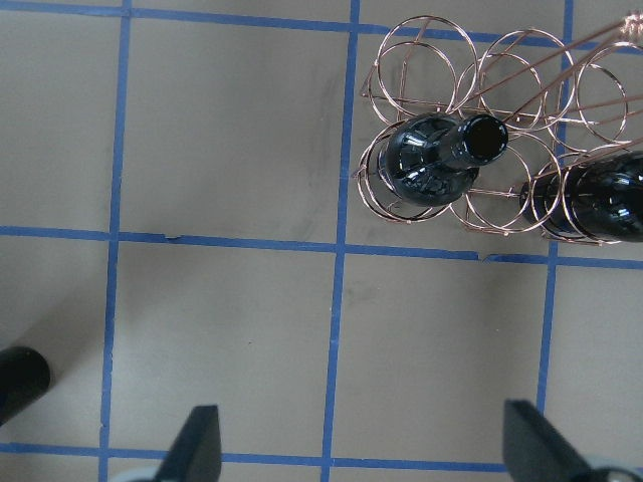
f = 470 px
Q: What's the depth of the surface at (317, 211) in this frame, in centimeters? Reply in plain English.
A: Measured from the camera, the surface at (317, 211) is 50.8 cm away.
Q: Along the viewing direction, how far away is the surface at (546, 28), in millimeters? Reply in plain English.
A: The surface at (546, 28) lies at roughly 508 mm from the camera.
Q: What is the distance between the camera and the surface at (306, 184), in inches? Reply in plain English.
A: Seen from the camera, the surface at (306, 184) lies at a depth of 19.9 in.
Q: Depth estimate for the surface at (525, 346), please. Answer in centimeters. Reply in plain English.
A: The surface at (525, 346) lies at roughly 52.3 cm from the camera.
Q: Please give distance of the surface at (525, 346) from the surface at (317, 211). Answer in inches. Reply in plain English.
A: The Euclidean distance from the surface at (525, 346) to the surface at (317, 211) measures 10.9 in.
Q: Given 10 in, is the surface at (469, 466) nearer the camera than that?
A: no
